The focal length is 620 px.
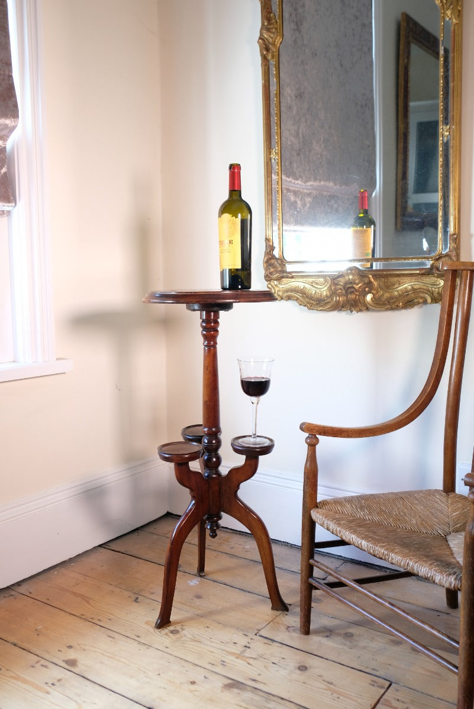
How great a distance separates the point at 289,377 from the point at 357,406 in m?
0.28

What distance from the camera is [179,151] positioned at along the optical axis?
2.49m

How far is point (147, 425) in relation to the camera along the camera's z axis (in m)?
2.55

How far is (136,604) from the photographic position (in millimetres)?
1874

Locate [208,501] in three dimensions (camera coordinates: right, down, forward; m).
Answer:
(-0.09, 0.44, 1.85)

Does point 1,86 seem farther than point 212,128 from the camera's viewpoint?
No

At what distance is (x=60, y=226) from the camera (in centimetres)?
214

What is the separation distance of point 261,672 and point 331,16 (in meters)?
1.97

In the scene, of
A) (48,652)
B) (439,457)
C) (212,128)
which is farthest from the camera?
(212,128)

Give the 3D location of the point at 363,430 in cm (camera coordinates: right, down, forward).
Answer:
(34, 21, 169)

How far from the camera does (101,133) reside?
228 centimetres

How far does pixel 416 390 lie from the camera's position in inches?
80.5

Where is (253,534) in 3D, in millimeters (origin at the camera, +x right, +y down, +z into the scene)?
(48, 526, 1822)

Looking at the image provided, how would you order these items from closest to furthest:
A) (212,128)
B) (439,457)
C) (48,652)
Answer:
(48,652) → (439,457) → (212,128)

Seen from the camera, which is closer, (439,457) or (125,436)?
(439,457)

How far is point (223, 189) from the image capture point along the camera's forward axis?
2383 millimetres

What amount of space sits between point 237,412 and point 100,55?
141 centimetres

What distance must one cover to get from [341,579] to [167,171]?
5.67 feet

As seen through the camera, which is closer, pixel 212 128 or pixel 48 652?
pixel 48 652

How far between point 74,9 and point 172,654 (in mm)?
2071

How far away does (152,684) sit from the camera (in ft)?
4.93

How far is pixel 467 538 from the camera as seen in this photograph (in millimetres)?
1184

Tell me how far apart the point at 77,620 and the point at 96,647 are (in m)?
0.16
